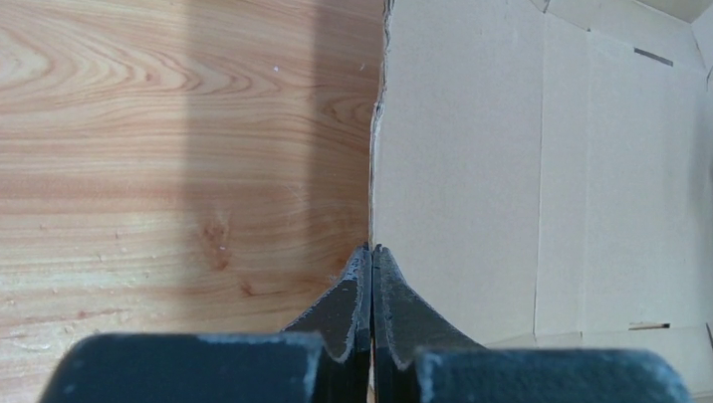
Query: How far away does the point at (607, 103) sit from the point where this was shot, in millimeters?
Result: 367 mm.
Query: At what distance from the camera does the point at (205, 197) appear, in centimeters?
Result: 24.1 cm.
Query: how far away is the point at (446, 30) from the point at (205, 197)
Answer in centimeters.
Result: 19.6 cm.
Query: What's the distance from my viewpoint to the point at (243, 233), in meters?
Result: 0.245 m.
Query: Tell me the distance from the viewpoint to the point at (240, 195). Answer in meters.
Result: 0.249 m.
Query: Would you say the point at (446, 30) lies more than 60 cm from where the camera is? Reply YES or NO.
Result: NO.
